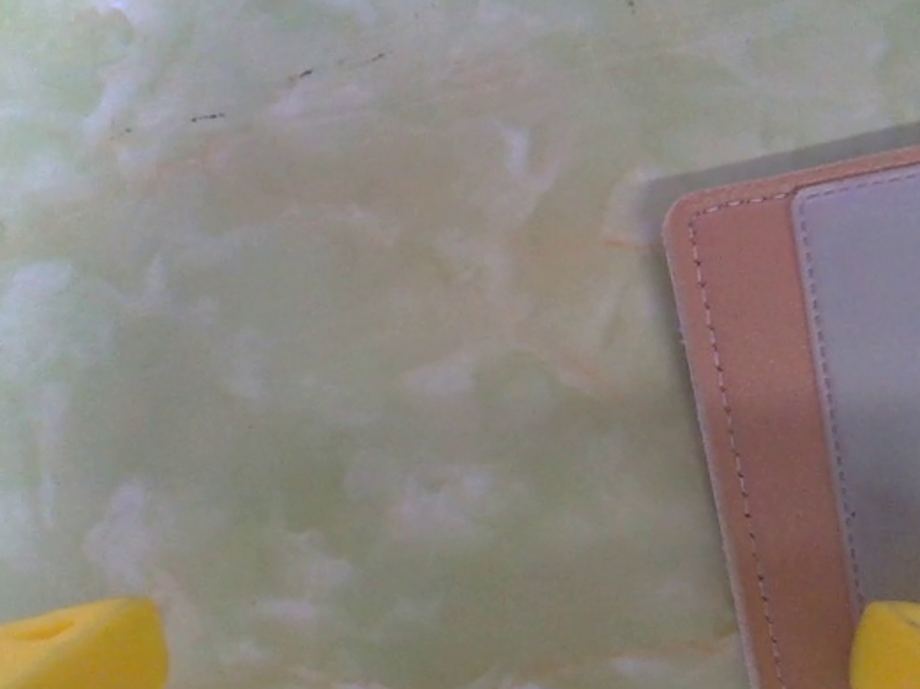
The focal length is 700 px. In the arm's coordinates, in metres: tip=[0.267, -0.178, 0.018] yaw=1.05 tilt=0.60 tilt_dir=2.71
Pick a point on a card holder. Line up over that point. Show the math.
Card holder: pixel (873, 301)
Going straight down, the gripper lands at: (508, 583)
Gap right in the image ≈ 0.052 m
Gap up in the image ≈ 0.042 m
Image right, in the arm's axes = (cos(yaw), sin(yaw)) = (cos(1.05), sin(1.05)) = (0.498, 0.867)
Image up, in the arm's axes = (-sin(yaw), cos(yaw)) = (-0.867, 0.498)
Move = gap right × image right + gap up × image up = 0.052 × (0.498, 0.867) + 0.042 × (-0.867, 0.498) = (-0.011, 0.066) m
Goal = tip + move = (0.267, -0.178) + (-0.011, 0.066) = (0.256, -0.112) m
Distance to move = √((-0.011)² + 0.066²) = 0.067 m
Lined up already (within 0.02 m)? 0.067 ≥ 0.02, so no
